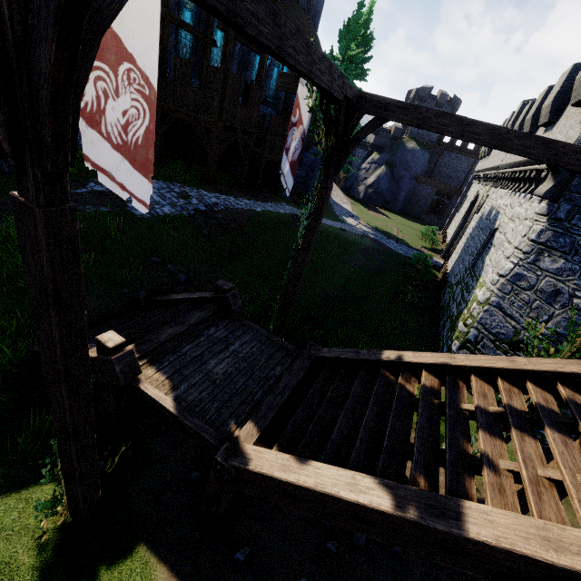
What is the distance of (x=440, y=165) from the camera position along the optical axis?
162 ft

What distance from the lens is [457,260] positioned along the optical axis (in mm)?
20453

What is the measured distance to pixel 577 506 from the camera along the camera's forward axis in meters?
2.92

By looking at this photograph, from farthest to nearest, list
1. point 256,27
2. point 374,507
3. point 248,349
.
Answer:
point 248,349 > point 374,507 > point 256,27

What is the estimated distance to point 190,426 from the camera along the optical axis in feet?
15.1

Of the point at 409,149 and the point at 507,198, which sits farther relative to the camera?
the point at 409,149

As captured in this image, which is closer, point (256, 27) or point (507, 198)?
point (256, 27)

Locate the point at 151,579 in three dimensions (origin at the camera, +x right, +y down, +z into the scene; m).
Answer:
(-1.90, 3.93, 3.95)

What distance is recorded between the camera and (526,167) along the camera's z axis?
1225 cm

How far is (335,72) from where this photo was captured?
4.61 metres

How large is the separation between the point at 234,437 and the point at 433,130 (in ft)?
21.5

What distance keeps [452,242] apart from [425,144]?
88.6ft

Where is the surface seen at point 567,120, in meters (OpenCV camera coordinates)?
(9.34, -5.73, 9.78)

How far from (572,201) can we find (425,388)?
27.9 ft

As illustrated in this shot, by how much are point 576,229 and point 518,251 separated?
1637 mm

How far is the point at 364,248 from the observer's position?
898 inches

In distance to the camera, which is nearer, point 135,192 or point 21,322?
point 135,192

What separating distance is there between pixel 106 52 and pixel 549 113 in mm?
15064

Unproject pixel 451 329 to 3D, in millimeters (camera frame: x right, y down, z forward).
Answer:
(7263, 1780, 13094)

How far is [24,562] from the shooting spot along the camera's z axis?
143 inches

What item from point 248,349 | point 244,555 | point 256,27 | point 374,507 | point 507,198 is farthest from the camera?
point 507,198

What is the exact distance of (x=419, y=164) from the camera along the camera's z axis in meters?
45.3

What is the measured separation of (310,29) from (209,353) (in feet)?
121
